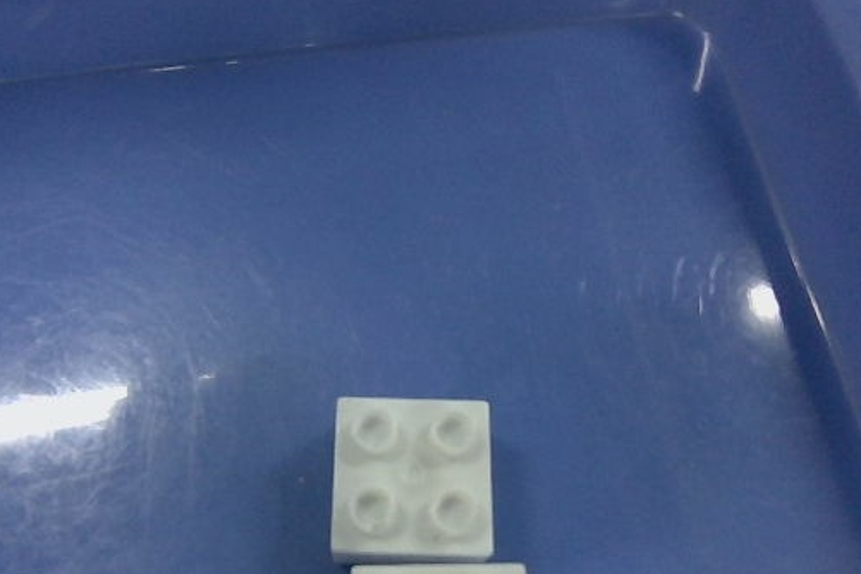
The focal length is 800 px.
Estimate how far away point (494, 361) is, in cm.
19.3
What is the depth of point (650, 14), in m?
0.232
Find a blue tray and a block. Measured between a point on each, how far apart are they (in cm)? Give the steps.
Blue tray: pixel (158, 205), depth ≈ 20.7 cm
Block: pixel (411, 459), depth ≈ 16.3 cm
Gap across the image ≈ 8.8 cm
Depth gap = 20.7 - 16.3 = 4.4 cm
Total distance = sqrt(gap across the image^2 + depth gap^2) = sqrt(8.8^2 + 4.4^2) = 9.8 cm
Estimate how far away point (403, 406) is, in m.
0.167
